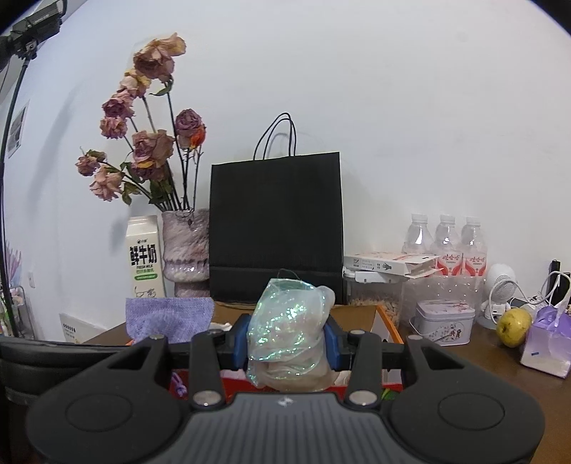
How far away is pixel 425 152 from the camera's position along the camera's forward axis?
47.6 cm

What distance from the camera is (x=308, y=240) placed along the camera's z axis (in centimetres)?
44.8

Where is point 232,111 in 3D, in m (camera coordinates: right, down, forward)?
(-0.130, -0.354, 0.566)

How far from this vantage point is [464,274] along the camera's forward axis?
0.442m

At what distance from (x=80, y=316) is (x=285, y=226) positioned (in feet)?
3.261

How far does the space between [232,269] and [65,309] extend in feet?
3.283

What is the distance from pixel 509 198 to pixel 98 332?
1.359 metres

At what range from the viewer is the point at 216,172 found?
485 millimetres

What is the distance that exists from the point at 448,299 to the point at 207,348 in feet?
1.673

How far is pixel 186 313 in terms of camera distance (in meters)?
0.247

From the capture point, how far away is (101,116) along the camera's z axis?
2.236 feet

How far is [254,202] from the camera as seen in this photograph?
1.543 ft

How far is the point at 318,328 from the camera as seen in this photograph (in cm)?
12.5

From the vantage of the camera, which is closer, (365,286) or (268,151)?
(365,286)

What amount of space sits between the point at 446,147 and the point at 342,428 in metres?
0.597

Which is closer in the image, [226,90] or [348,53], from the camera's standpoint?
[348,53]

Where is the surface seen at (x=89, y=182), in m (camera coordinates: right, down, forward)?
(-0.701, -0.269, 0.726)

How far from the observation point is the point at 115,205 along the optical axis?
0.703 meters

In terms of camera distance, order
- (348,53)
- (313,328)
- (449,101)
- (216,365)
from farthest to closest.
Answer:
(348,53) > (449,101) > (313,328) > (216,365)

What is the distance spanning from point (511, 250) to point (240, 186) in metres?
0.615

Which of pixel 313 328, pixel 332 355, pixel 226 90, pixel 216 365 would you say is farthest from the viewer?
pixel 226 90

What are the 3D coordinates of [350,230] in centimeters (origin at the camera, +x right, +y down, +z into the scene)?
(13.3, -5.7, 54.4)

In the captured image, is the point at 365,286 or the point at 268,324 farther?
the point at 365,286
